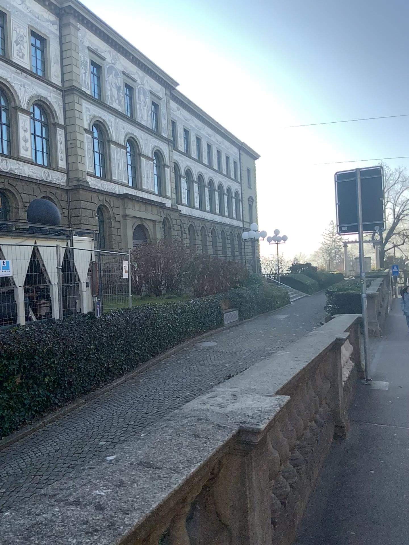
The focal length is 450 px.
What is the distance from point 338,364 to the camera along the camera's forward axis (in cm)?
486

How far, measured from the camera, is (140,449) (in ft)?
4.81

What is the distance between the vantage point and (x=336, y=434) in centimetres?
466

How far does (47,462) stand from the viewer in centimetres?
143

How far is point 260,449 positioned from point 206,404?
0.30 m

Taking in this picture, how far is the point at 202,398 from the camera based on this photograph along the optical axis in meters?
2.10

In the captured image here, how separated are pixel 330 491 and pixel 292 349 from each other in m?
1.10

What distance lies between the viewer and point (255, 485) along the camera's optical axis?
2.00 meters

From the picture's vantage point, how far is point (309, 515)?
3.11 meters

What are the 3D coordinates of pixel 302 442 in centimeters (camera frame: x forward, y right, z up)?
(354, 78, -138)

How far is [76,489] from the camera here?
1.17 meters

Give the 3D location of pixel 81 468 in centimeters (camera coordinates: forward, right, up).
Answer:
(132, -36, -59)

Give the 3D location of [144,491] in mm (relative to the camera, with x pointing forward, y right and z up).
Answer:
(1191, -155, -594)

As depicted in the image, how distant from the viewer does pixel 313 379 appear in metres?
4.05
